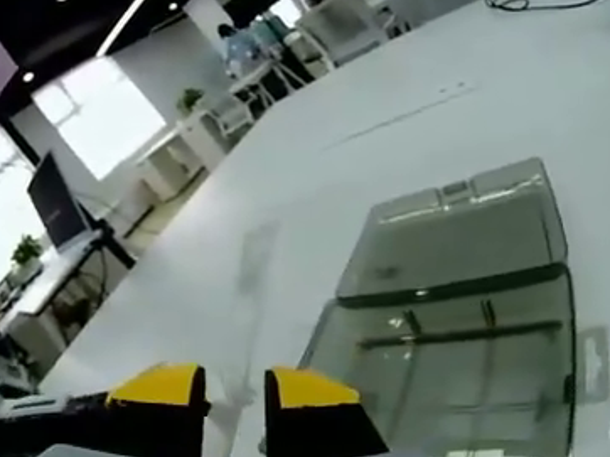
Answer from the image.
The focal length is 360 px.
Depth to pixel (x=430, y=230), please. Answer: Roughly 0.26 m from the viewpoint.
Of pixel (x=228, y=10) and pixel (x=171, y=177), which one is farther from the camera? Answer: I think pixel (x=171, y=177).
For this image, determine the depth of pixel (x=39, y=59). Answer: Pixel (x=39, y=59) sits about 3.54 m away.
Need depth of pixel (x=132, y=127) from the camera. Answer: The camera is 4.81 m from pixel (x=132, y=127).
